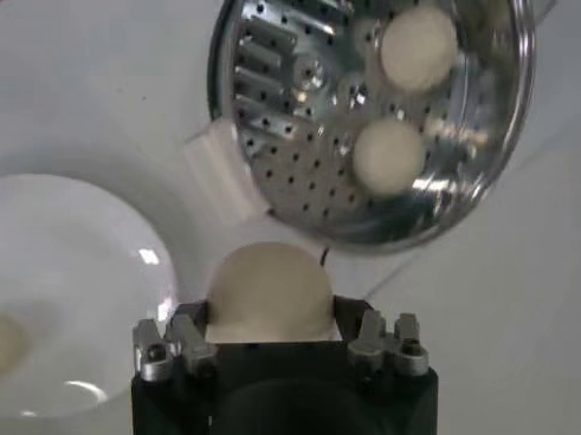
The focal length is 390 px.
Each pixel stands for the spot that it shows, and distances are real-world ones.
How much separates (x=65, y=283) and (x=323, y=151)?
1.175ft

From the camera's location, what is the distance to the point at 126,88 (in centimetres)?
45.4

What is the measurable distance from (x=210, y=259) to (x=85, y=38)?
31.0 cm

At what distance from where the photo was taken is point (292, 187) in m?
0.40

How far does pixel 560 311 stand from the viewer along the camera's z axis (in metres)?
0.79

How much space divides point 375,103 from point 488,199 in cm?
37.0

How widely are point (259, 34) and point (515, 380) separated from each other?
0.81 meters

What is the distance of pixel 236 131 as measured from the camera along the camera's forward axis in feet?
1.02

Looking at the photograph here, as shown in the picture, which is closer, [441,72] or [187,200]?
[441,72]

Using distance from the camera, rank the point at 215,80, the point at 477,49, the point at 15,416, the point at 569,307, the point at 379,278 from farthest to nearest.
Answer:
the point at 569,307
the point at 379,278
the point at 15,416
the point at 477,49
the point at 215,80

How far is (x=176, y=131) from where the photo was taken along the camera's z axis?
1.597 feet

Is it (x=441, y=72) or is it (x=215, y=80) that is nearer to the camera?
(x=215, y=80)

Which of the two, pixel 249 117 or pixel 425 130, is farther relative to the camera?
pixel 425 130

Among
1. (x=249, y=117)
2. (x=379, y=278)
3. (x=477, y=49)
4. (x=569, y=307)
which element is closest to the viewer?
(x=249, y=117)

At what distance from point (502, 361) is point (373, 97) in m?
0.63

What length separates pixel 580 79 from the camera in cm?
68.8

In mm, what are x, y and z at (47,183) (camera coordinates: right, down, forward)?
(-279, -39, 427)

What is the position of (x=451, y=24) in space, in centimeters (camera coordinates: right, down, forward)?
(15.3, -18.4, 38.4)

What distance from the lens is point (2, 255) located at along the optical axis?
43.7 cm

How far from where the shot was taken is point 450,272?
67.8 centimetres

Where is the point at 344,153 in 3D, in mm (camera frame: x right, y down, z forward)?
(55, -67, 411)

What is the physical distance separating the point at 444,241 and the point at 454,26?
34.8cm

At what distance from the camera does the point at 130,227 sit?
1.558 feet
